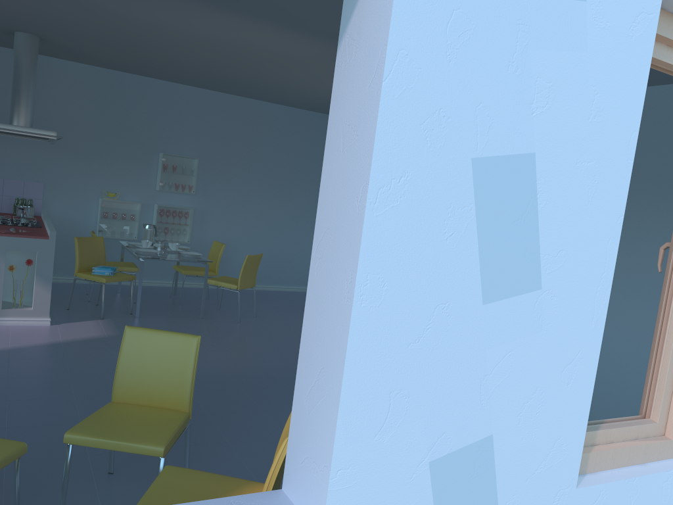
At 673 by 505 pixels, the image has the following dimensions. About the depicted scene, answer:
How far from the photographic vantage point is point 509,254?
130cm

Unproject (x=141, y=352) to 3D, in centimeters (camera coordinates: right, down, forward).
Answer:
(-87, 44, 259)

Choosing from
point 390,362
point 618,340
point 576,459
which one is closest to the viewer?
point 390,362

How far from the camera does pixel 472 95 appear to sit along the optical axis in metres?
1.18

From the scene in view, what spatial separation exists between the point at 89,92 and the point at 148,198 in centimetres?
135

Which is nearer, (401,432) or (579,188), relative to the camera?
(401,432)

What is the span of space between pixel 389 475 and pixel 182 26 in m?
4.02

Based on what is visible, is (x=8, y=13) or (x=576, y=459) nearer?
(x=576, y=459)

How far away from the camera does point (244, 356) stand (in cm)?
480

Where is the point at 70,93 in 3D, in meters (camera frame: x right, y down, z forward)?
(-2.98, -1.79, 6.53)

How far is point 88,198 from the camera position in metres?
6.78

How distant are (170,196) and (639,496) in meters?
6.42

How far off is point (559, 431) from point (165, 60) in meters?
5.35

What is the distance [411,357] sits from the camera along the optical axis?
1.20 meters

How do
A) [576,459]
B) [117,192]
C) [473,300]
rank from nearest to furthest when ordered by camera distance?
[473,300] → [576,459] → [117,192]

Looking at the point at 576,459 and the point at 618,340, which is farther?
the point at 618,340

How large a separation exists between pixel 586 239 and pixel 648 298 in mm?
3053

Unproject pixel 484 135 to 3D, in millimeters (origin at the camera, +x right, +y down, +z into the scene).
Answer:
(307, -244, 1211)

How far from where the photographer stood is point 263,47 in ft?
15.4

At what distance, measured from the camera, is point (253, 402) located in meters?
3.79

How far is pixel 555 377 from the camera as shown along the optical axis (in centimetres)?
143

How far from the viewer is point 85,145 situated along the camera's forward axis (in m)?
6.68

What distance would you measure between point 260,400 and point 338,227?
2890 mm
